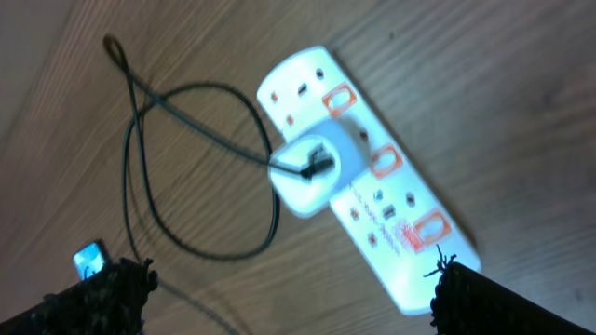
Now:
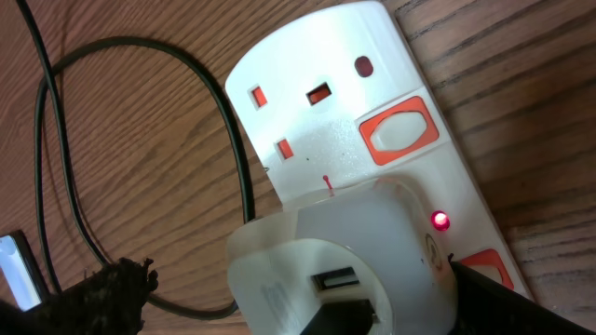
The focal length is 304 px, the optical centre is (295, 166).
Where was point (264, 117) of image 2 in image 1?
[278, 106]
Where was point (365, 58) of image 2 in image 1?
[319, 69]
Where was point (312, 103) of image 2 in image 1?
[299, 95]
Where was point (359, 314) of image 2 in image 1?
[327, 162]
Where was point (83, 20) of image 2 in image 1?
[161, 79]
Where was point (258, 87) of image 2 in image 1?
[274, 92]
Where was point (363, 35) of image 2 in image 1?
[318, 61]
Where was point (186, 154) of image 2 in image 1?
[231, 146]
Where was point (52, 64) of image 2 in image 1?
[138, 109]
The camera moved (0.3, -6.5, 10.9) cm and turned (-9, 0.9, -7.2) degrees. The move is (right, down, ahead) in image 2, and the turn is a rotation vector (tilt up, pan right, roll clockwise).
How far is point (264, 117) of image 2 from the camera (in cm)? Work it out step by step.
Match in image 1: (278, 106)
Lens distortion: small
With the camera's turn undone = (278, 106) rotated by (9, -0.9, 7.2) degrees = (283, 52)
Disparity in y = 52 - 117 = -65 px
Pixels from centre = 52 - 166 = -114 px
Depth = (focal length · move down - pixels from centre · move ahead) / disparity = (304 · (-6.5) - (-114) · 10.9) / (-65) = (-1976 - (-1242.6)) / (-65) = -733.4 / (-65) = 11.3 cm
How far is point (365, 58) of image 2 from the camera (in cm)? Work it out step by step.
Match in image 1: (319, 69)
Lens distortion: small
With the camera's turn undone = (319, 69) rotated by (9, -0.9, 7.2) degrees = (331, 17)
Disparity in y = 17 - 58 = -41 px
Pixels from centre = 17 - 166 = -149 px
Depth = (focal length · move down - pixels from centre · move ahead) / disparity = (304 · (-6.5) - (-149) · 10.9) / (-41) = (-1976 - (-1624.1)) / (-41) = -351.9 / (-41) = 8.6 cm
